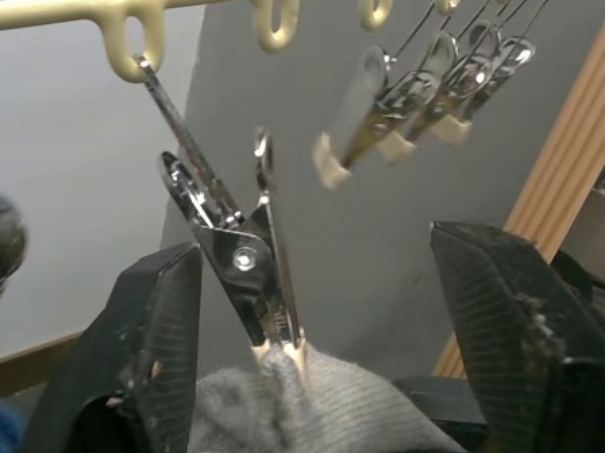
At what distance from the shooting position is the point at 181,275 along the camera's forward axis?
3.62 inches

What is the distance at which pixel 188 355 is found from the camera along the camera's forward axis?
0.289 feet

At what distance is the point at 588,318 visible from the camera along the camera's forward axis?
7.1 cm

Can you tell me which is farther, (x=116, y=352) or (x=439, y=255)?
(x=439, y=255)

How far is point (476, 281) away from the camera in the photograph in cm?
8.6

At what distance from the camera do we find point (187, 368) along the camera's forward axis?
86 millimetres

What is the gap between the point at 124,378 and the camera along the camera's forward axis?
0.066 m

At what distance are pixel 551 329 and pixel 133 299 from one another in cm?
5.8

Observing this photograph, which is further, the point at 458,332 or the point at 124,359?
the point at 458,332

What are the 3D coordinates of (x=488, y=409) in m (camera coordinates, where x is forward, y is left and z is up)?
(0.084, -0.029, -0.029)

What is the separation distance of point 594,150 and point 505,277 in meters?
0.377

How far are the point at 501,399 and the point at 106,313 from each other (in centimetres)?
6.0

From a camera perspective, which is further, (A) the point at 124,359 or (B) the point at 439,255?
(B) the point at 439,255

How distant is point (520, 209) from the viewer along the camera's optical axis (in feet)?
1.420

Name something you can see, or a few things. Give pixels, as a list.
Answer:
- silver clip (237, 255)
- light grey sock (312, 418)

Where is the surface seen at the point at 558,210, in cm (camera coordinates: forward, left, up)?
(41.9, -20.0, 1.2)

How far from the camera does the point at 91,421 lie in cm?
6.3
